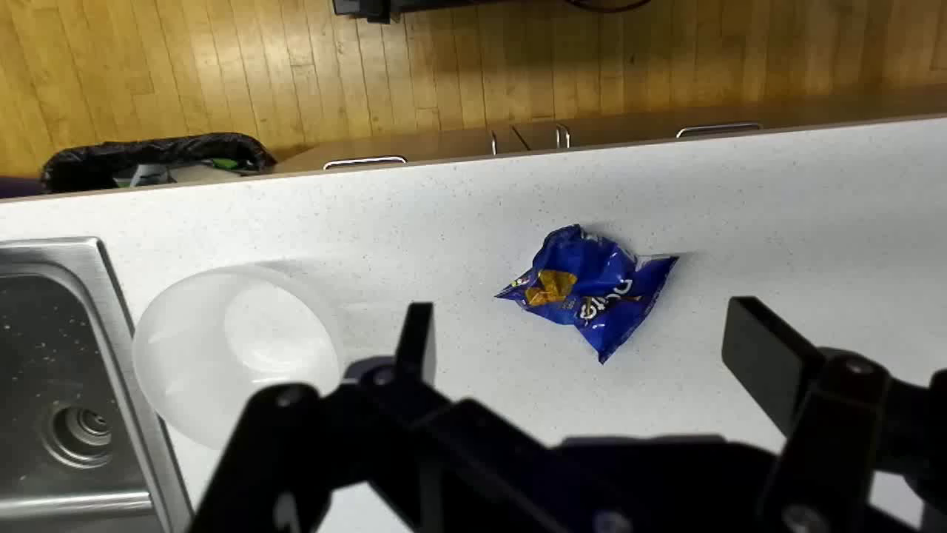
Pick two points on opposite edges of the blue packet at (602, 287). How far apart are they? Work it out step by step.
True size ≈ 12.7 cm
Opposite edges: (541, 248), (646, 315)
Apparent size = √((646 - 541)² + (315 - 248)²) = 125 px
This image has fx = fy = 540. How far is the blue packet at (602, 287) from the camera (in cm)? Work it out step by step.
Depth = focal length × true size / apparent size = 540 × 12.7 / 125 = 54.9 cm
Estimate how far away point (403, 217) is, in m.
0.564
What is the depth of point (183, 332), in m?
0.560
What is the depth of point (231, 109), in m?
1.369
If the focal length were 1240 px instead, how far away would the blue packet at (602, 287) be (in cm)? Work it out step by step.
Depth = focal length × true size / apparent size = 1240 × 12.7 / 125 = 126.0 cm
